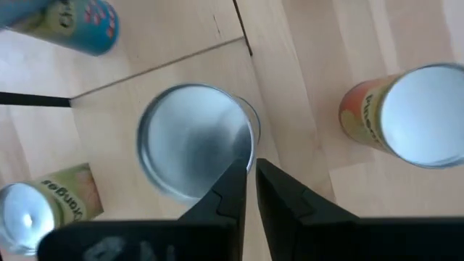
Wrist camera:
(1) How far forward along the approach axis does the grey-topped can at pixel (199, 133) sit relative to the gripper's fingertips? Answer in a sentence.
Solution: To be level with the grey-topped can at pixel (199, 133), the gripper must still advance 0.027 m.
(2) Looking down the gripper's axis, how far ahead of the tips is the silver-topped corn can at pixel (76, 24)? Answer in a sentence.
Solution: Counting only the direction the gripper points, the silver-topped corn can at pixel (76, 24) is ahead of the jaw tips by 0.149 m.
(3) Based on this wrist cam shot, is the silver-topped corn can at pixel (76, 24) left of where the TCP is now? Answer yes or no.
Solution: Yes
(4) What direction, left or right, puts the gripper in line with the grey-topped can at pixel (199, 133)? Answer in a sentence.
Solution: To grasp the grey-topped can at pixel (199, 133), the jaws have to slide left.
